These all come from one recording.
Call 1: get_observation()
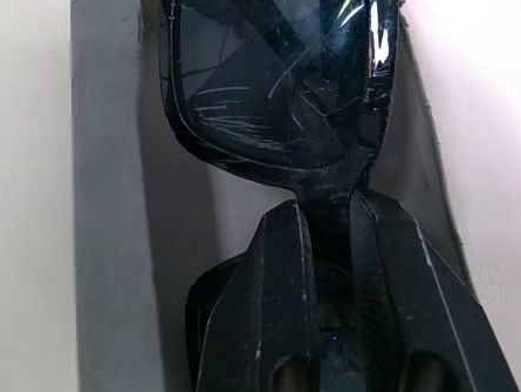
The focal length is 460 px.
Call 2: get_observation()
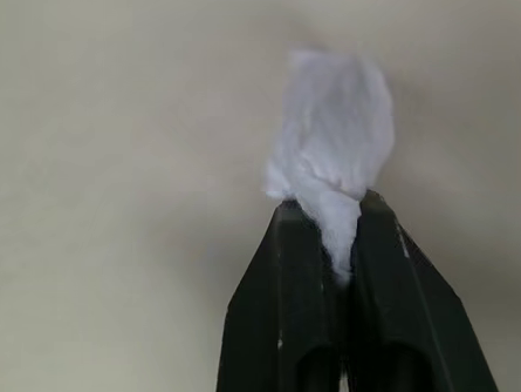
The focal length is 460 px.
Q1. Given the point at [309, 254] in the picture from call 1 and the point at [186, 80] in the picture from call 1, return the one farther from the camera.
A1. The point at [186, 80] in the picture from call 1

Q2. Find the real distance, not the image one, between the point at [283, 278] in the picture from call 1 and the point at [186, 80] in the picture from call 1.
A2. 5.2 centimeters

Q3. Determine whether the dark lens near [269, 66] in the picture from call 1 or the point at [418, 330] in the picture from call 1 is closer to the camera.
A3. The point at [418, 330] in the picture from call 1

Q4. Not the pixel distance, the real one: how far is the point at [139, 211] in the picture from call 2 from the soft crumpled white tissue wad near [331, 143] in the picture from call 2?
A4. 5.0 centimeters

